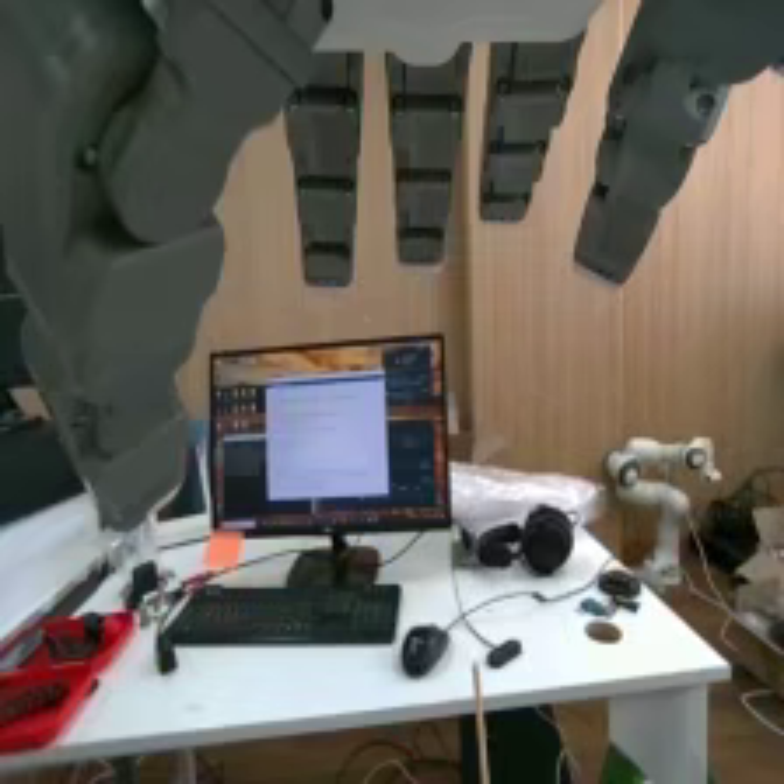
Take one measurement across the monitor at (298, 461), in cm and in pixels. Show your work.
Physical size ≈ 52.1 cm
Edge pixels: (210, 465), (444, 455)
Size in the image = sqrt((444 - 210)^2 + (465 - 455)^2) = 234 px
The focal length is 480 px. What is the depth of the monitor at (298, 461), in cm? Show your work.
Depth = focal length * physical size / size in the image = 480 * 52.1 / 234 = 106.9 cm
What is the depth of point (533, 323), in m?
2.512
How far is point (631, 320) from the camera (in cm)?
263.8
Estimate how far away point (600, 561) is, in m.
1.036
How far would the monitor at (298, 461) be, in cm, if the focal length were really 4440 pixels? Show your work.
Depth = focal length * physical size / size in the image = 4440 * 52.1 / 234 = 988.6 cm
